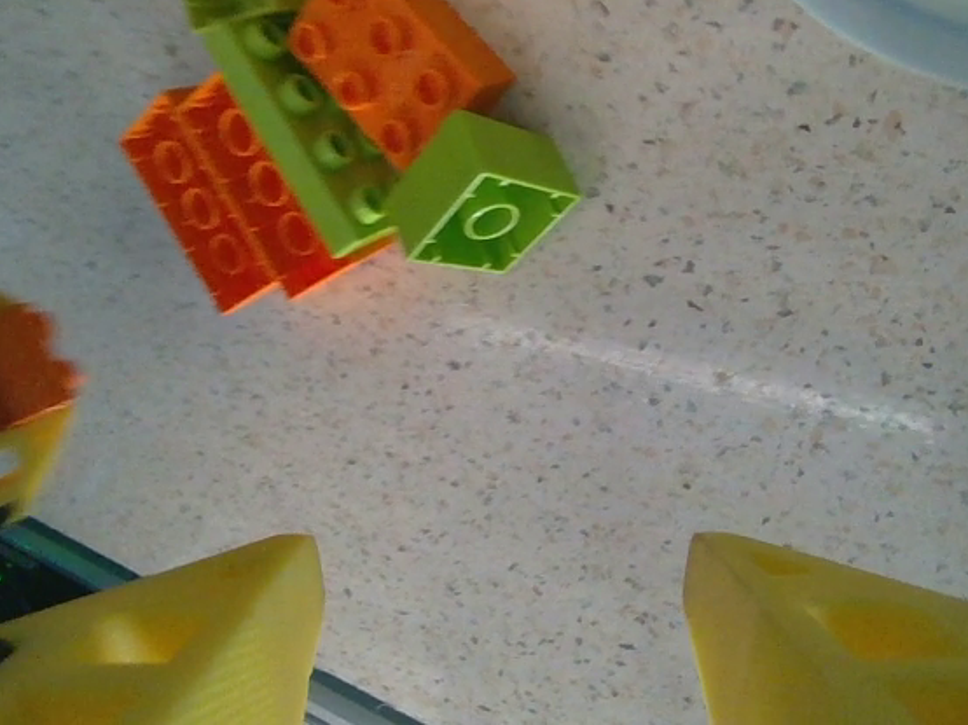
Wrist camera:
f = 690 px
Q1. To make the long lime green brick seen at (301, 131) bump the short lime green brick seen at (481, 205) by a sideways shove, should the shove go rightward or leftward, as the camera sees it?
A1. rightward

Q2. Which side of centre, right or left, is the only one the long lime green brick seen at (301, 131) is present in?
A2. left

